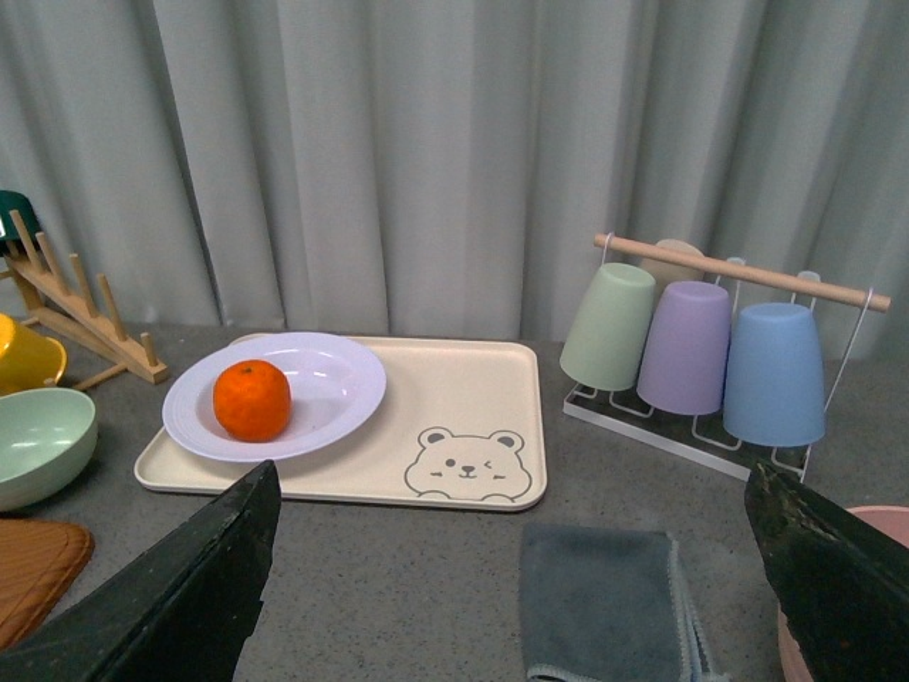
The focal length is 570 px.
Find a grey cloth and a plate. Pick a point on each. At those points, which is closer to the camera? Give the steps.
Grey cloth: at (605, 605), depth: about 39.7 cm
Plate: at (334, 387), depth: about 64.8 cm
Comparison: 39.7 < 64.8
Answer: grey cloth
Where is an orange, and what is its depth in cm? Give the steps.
Location: (252, 398)
Opposite edges: (213, 401), (290, 401)
Span in pixels = 290 - 213 = 77 px
Physical span: about 7.0 cm
Distance = focal length * physical span / span in pixels = 570 * 7.0 / 77 = 51.8 cm
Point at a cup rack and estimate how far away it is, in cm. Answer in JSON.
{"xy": [659, 436], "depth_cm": 55.7}
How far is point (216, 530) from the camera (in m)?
0.080
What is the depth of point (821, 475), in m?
0.527
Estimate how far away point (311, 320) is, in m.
0.762
